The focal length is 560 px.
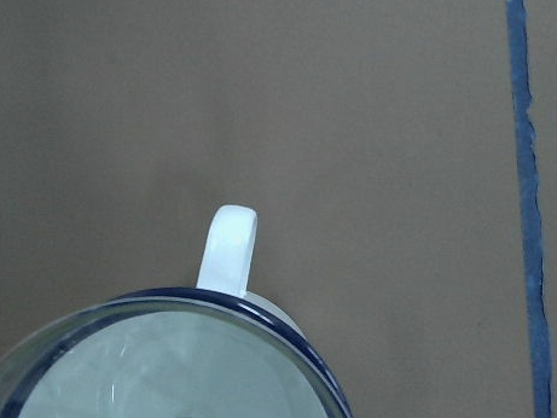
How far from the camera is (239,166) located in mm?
273

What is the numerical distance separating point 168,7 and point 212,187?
0.09 m

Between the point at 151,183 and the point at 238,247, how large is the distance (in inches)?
3.66

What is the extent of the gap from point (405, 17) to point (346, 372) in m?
0.17

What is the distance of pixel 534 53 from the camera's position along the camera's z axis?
0.899ft

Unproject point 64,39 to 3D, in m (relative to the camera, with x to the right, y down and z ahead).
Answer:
(-0.106, -0.084, 0.277)

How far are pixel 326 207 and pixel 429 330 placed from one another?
0.08 m

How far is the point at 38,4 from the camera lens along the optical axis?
27.8 centimetres

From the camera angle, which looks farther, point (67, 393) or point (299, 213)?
point (299, 213)

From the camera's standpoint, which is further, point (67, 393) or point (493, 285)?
point (493, 285)

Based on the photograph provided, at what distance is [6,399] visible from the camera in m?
0.17

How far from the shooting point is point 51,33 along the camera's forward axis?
277mm

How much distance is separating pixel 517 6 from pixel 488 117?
58mm

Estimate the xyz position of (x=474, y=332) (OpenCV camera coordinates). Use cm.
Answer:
(9.3, 5.9, 26.7)

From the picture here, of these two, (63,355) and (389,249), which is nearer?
(63,355)

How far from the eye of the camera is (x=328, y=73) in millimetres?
275

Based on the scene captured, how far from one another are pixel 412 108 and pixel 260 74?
0.08 metres

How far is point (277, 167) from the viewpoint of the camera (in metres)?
0.27

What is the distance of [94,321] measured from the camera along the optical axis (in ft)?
0.56

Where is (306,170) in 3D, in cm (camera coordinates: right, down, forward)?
(1.4, -1.9, 27.2)

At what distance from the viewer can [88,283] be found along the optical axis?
270mm
